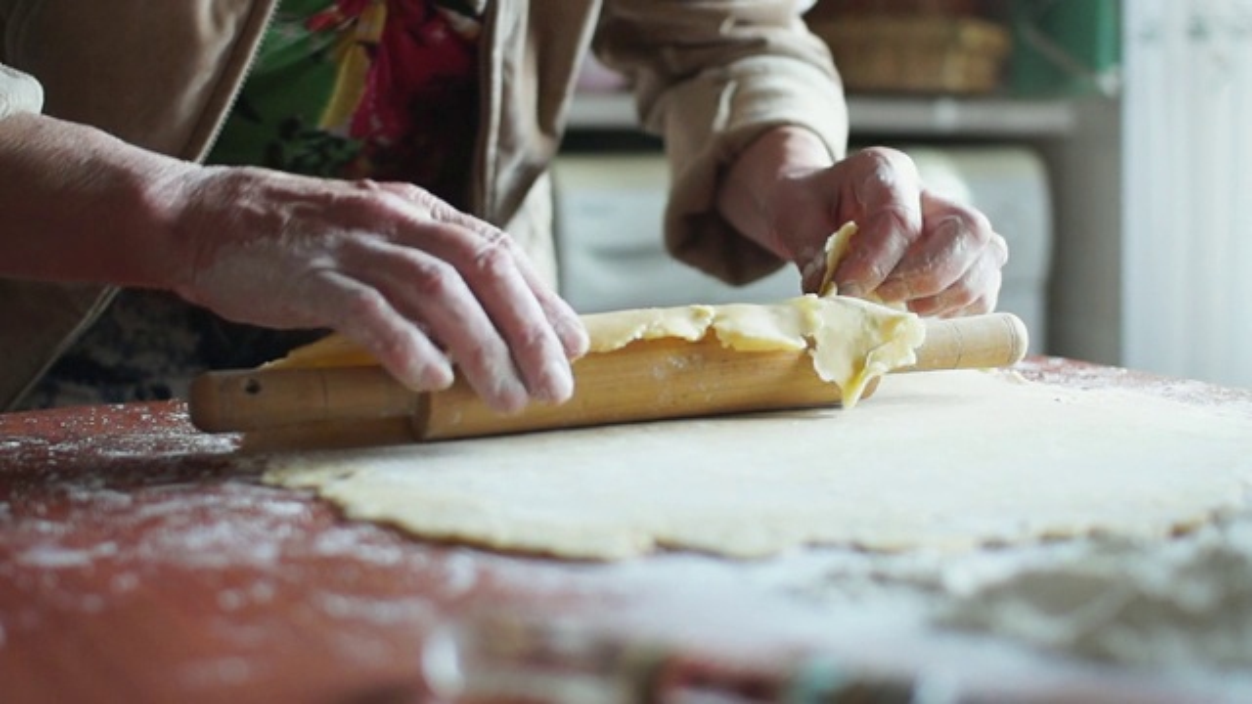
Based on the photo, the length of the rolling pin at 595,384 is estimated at 36.0 cm.
